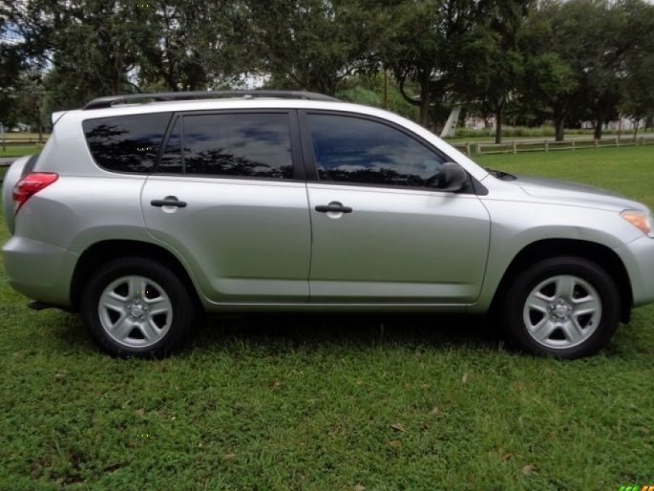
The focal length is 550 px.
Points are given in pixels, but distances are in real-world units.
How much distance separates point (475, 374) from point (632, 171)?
1581cm

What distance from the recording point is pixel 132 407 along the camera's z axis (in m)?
3.11

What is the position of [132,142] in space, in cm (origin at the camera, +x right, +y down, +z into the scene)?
(-129, -68, 363)

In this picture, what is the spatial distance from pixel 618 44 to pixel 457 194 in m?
43.7

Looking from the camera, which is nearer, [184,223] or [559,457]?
[559,457]

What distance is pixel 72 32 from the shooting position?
14217mm

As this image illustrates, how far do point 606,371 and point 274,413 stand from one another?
6.96 feet

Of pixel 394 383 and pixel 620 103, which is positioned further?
pixel 620 103

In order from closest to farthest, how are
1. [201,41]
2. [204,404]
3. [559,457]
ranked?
[559,457]
[204,404]
[201,41]

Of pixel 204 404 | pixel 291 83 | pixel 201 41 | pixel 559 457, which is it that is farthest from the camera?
pixel 291 83

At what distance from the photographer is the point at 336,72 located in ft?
79.3

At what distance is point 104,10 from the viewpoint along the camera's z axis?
14447mm

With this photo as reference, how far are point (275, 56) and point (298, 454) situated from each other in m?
19.0

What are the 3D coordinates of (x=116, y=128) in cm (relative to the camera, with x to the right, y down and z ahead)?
(-140, -78, 364)

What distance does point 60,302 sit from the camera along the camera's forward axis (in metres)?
3.63

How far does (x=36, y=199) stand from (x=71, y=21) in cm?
1352

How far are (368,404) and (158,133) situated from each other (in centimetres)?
219

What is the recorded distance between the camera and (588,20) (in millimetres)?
38272

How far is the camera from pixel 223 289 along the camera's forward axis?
11.8 feet

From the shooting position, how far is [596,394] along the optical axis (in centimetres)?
320

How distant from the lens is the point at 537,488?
244 cm

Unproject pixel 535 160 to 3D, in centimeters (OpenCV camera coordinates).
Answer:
(936, -380, 2462)

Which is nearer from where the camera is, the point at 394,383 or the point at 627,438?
the point at 627,438
